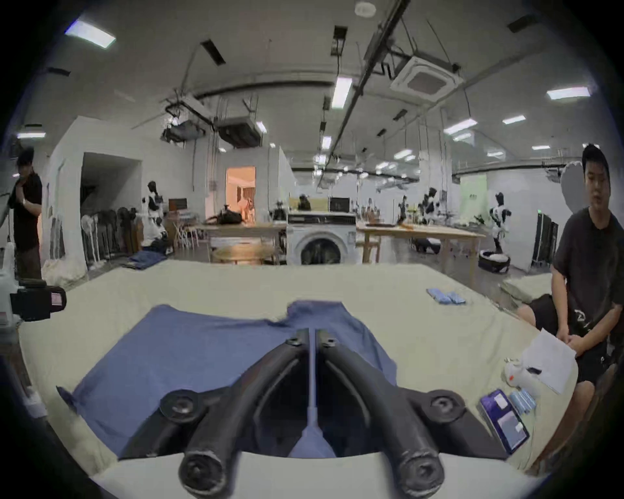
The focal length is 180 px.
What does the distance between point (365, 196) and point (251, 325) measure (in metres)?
8.138

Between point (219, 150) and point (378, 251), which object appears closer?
point (378, 251)

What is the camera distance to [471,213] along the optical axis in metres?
3.592

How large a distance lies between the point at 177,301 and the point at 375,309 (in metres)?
0.685

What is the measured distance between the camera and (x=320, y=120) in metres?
7.207

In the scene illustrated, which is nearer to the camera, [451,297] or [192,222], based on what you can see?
[451,297]

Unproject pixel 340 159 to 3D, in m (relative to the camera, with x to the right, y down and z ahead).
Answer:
(1.347, -4.219, 7.915)

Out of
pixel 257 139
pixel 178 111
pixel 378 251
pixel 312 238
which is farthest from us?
pixel 257 139

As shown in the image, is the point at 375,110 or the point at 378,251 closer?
the point at 378,251

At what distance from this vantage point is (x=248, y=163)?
585.4 cm

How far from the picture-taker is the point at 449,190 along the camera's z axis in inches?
209.16

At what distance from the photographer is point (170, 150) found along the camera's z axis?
4.073 m

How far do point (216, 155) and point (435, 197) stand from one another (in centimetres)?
697.1

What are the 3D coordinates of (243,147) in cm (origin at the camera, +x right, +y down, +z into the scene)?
(-245.9, -365.6, 568.7)

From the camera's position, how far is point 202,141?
488.1 centimetres

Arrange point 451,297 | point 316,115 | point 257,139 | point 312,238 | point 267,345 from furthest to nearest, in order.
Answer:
point 316,115 → point 257,139 → point 312,238 → point 451,297 → point 267,345

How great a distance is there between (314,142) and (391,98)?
13.499 feet

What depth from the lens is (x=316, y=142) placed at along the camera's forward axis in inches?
307.62

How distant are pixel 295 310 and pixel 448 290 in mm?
686

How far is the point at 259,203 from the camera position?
20.467 feet

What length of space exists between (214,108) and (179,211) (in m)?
3.609

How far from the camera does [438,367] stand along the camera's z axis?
0.947 feet

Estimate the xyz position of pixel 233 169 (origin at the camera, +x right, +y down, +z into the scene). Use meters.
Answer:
(-2.852, -2.932, 5.966)
